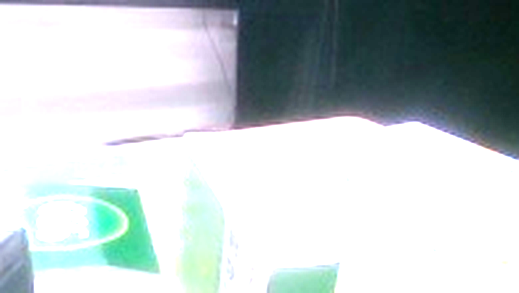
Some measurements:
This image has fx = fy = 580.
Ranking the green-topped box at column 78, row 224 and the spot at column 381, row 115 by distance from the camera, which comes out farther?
The spot at column 381, row 115.

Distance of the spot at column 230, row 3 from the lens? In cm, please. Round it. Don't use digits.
One hundred forty-three centimetres.

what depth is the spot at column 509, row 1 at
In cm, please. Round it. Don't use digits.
One hundred nine centimetres.

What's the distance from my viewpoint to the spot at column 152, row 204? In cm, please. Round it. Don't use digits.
Thirty-three centimetres.

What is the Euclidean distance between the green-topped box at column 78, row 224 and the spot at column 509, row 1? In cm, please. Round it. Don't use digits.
One hundred four centimetres.

